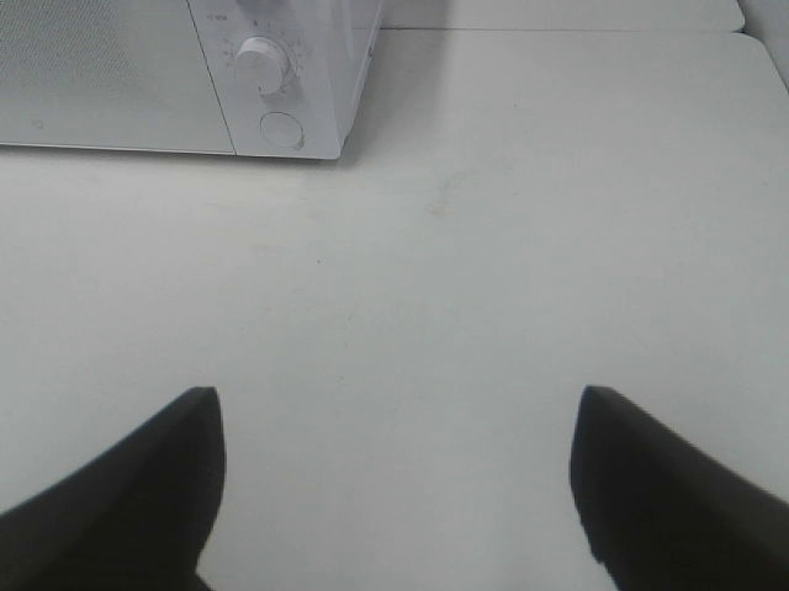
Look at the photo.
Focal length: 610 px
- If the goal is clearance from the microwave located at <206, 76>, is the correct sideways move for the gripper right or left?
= right
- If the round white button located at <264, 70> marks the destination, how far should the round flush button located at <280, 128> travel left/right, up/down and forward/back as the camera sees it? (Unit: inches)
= 0.0 to the left, then 1.1 up, then 2.3 back
